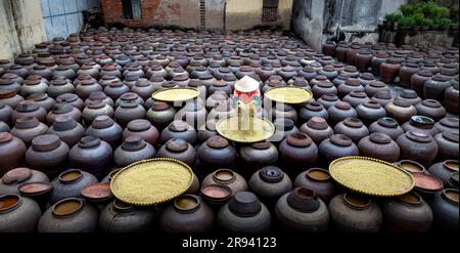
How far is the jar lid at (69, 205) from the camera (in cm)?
345.2
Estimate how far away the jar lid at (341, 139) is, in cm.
477.7
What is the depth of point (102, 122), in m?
5.191
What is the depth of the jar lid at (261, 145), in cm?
462.1
